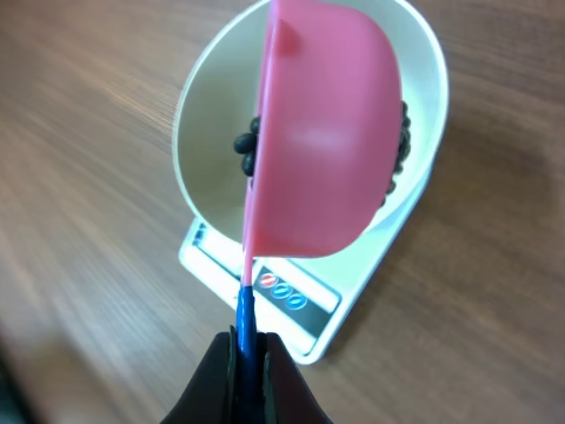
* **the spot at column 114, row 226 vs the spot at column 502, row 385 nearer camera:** The spot at column 502, row 385.
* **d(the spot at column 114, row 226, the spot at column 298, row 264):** 23.4 cm.
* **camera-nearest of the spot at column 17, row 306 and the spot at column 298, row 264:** The spot at column 298, row 264.
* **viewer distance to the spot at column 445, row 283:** 27.0 cm.
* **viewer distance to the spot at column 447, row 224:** 27.6 cm.
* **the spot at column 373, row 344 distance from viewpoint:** 28.2 cm.
